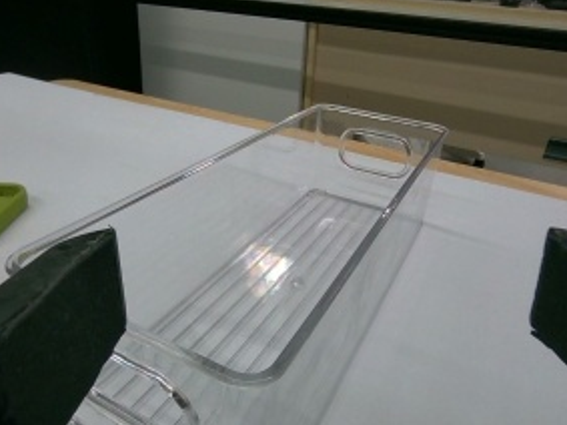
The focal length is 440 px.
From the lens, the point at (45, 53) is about 140.3 centimeters away.
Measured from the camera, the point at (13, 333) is 5.8 centimeters away.
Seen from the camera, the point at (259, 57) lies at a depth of 157.5 centimeters.
